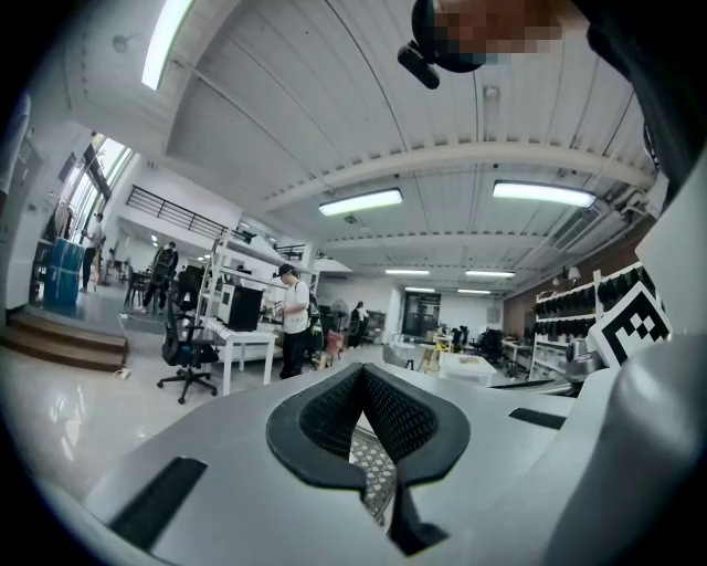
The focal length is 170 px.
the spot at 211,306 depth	1.8 metres
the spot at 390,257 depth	4.7 metres
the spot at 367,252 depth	4.6 metres
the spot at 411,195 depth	2.2 metres
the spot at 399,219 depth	2.8 metres
